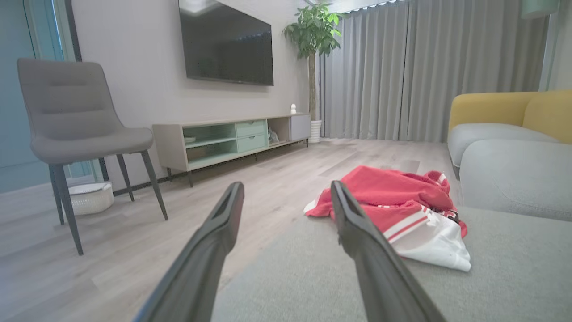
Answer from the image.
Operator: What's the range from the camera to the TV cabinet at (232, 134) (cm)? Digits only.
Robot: 206.3
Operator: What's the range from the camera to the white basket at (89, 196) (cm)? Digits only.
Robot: 133.0
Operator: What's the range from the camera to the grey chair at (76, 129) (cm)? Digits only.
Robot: 105.0
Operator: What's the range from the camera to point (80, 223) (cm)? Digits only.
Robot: 123.6
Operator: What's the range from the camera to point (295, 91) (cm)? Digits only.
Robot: 334.6
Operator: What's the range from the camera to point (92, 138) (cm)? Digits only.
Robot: 106.9
